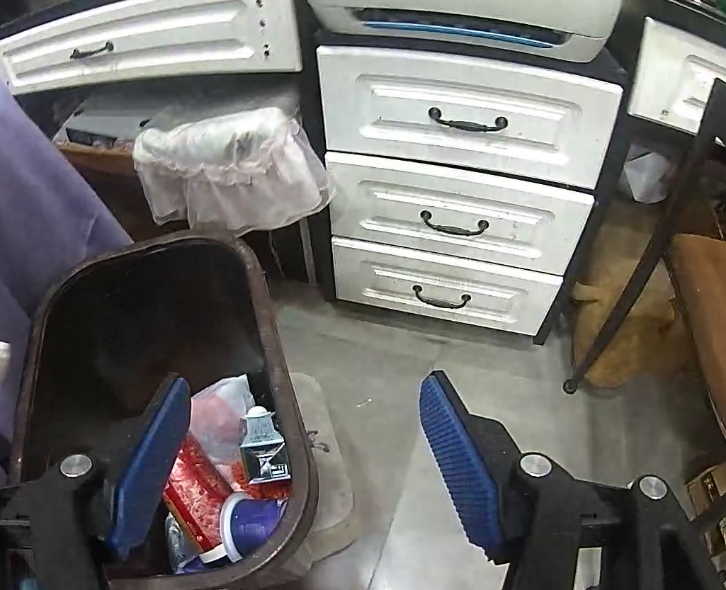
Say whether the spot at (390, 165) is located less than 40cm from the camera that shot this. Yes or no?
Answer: No
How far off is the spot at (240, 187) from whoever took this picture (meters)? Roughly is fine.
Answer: Approximately 0.69m
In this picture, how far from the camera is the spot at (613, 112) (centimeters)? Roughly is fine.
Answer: Approximately 48cm
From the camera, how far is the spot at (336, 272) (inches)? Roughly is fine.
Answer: Approximately 34in
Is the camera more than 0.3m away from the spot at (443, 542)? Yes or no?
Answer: Yes
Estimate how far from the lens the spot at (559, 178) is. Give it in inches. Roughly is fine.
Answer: Approximately 23in
